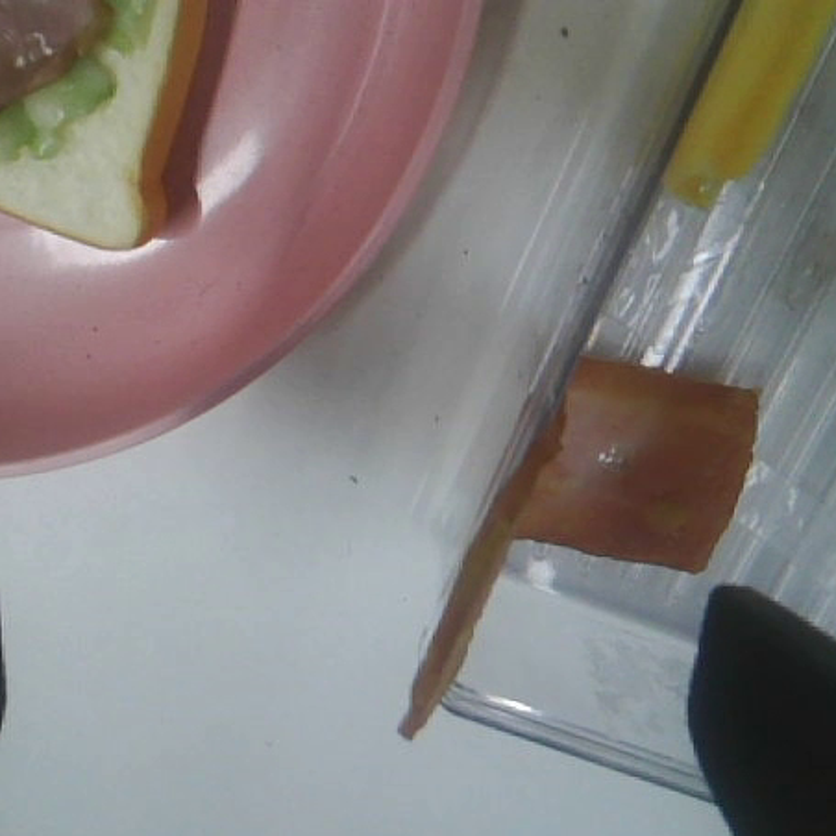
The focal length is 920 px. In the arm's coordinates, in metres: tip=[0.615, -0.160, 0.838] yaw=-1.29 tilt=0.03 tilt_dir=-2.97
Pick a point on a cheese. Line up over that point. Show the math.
Cheese: pixel (751, 95)
Spot straight below the gripper: (347, 393)
Error right in the image ~ 0.051 m
Error up in the image ~ 0.068 m
Image right, in the arm's axes = (cos(yaw), sin(yaw)) = (cos(-1.29), sin(-1.29)) = (0.277, -0.961)
Image up, in the arm's axes = (-sin(yaw), cos(yaw)) = (0.961, 0.277)
Move = error right * image right + error up * image up = 0.051 * (0.277, -0.961) + 0.068 * (0.961, 0.277) = (0.079, -0.030) m
Goal = tip + move = (0.615, -0.160) + (0.079, -0.030) = (0.694, -0.190) m
Length of the move = sqrt(0.079**2 + (-0.030)**2) = 0.085 m
Lined up already (within 0.02 m)? 0.085 >= 0.02, so no
